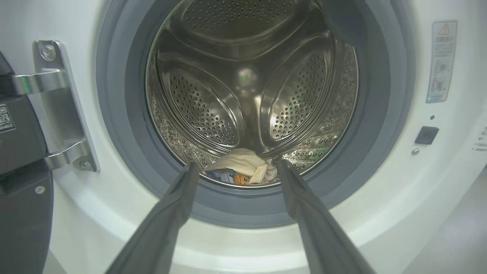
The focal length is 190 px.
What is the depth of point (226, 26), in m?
0.460
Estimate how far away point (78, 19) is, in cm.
15.5
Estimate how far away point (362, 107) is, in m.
0.233
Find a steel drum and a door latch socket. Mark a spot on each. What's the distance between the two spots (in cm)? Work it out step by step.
Steel drum: pixel (213, 107), depth: about 54.9 cm
Door latch socket: pixel (426, 135), depth: about 21.5 cm
Offset across the image: about 32.1 cm
Depth offset = 54.9 - 21.5 = 33.4 cm
Straight-line distance = sqrt(offset across the image^2 + depth offset^2) = sqrt(32.1^2 + 33.4^2) = 46.3 cm
